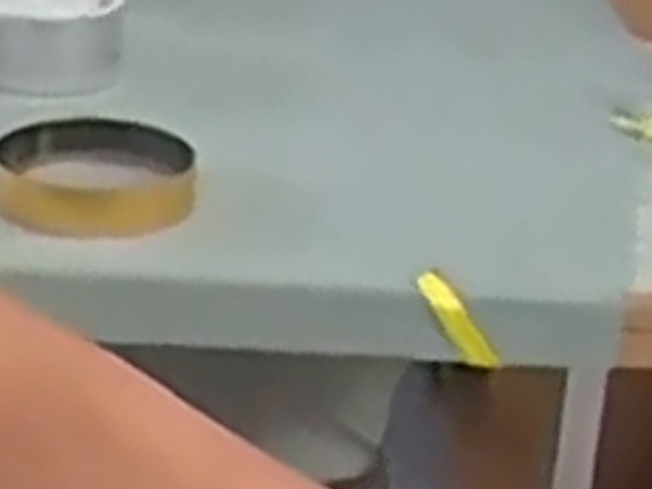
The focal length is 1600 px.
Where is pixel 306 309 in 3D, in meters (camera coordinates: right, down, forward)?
(-0.007, 0.022, 0.543)

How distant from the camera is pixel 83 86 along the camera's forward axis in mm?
690

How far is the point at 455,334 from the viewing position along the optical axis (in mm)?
546

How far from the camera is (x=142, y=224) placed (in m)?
0.563

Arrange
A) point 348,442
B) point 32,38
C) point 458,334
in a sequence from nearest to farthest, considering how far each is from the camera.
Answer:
point 458,334
point 32,38
point 348,442

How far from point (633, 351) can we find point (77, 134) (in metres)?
0.219

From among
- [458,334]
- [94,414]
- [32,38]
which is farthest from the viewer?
[32,38]

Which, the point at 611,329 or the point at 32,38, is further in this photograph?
the point at 32,38

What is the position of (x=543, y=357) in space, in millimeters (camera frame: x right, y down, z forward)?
(75, 39, 549)

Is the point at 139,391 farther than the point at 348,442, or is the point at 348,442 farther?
the point at 348,442

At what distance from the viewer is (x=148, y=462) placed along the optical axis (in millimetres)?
268

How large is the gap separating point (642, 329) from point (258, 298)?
13.2 centimetres

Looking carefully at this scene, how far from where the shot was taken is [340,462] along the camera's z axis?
78.4cm

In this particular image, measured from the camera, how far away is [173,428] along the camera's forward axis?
0.902 feet

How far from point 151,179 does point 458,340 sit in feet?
0.403

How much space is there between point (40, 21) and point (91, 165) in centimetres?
11.2

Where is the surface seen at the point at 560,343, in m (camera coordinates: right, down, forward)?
(0.080, 0.034, 0.548)

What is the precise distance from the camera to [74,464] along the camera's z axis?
0.259m

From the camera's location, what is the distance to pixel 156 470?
269 mm

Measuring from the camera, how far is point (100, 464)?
26.2 centimetres

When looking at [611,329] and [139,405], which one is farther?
[611,329]

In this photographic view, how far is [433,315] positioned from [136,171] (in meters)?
0.121

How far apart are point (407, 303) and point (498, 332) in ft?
0.109
